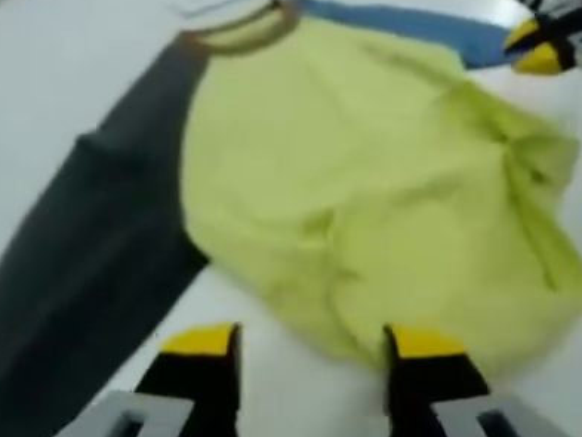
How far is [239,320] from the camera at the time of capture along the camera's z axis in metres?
0.159

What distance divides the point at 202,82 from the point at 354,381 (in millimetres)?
238

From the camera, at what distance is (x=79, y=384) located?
0.130 metres

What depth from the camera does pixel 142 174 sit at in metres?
0.189

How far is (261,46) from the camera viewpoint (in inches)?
10.21

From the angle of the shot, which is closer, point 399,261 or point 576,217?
point 399,261

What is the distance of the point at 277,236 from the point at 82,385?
147 mm

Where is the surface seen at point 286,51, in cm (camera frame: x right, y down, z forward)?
(-0.6, -15.2, 25.8)

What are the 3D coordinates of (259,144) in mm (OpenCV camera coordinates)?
(-21, -49, 206)

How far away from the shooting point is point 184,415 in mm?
61

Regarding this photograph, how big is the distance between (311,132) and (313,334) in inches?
5.24

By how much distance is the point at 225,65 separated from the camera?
0.243 meters

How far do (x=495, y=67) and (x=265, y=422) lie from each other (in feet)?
1.401

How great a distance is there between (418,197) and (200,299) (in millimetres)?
148

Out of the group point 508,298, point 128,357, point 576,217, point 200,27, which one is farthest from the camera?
point 200,27

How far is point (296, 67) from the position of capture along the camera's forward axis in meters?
0.247

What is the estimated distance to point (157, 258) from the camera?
167 mm

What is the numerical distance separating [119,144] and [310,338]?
181 millimetres

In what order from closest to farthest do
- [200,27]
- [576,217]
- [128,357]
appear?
[128,357] → [576,217] → [200,27]

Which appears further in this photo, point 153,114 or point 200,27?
point 200,27

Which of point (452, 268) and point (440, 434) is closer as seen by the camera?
point (440, 434)

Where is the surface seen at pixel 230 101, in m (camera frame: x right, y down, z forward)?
(-0.047, -0.087, 0.223)

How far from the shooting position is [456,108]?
0.234 m
